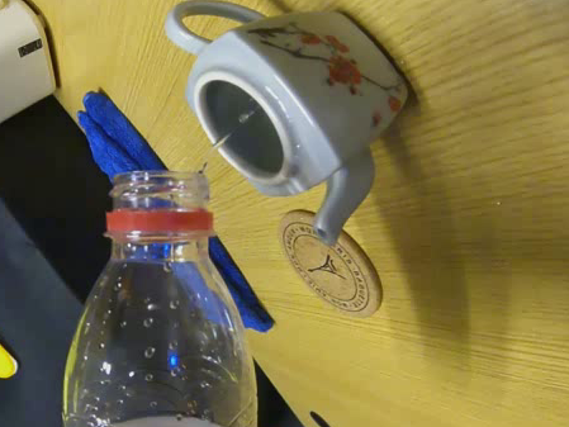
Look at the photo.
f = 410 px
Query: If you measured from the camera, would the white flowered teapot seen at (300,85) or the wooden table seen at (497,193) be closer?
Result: the white flowered teapot
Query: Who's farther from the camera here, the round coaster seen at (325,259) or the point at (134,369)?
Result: the round coaster seen at (325,259)
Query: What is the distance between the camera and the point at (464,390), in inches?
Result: 8.4 in
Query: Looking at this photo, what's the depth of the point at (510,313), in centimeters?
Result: 16.0 cm
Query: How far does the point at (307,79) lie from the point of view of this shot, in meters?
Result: 0.110 m
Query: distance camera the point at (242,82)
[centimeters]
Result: 11.1 cm
